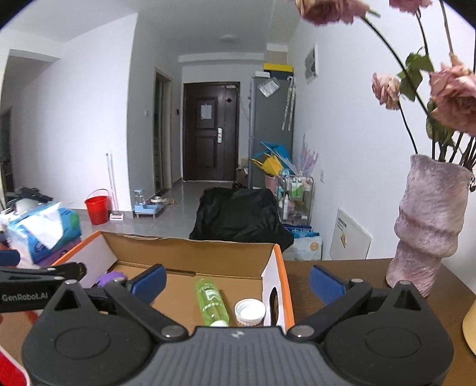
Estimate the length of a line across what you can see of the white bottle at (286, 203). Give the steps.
Real size ≈ 21.7 cm
Opposite edges: (285, 219), (287, 194)
Size in pixels = √((287 − 285)² + (219 − 194)²) = 25 px
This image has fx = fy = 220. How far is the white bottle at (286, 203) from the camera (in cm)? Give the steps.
Depth = focal length × real size / size in pixels = 220 × 21.7 / 25 = 191.0 cm
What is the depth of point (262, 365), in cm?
4.3
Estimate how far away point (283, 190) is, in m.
1.875
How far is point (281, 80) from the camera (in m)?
2.380
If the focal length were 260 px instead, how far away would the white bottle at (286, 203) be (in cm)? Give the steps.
Depth = focal length × real size / size in pixels = 260 × 21.7 / 25 = 225.7 cm
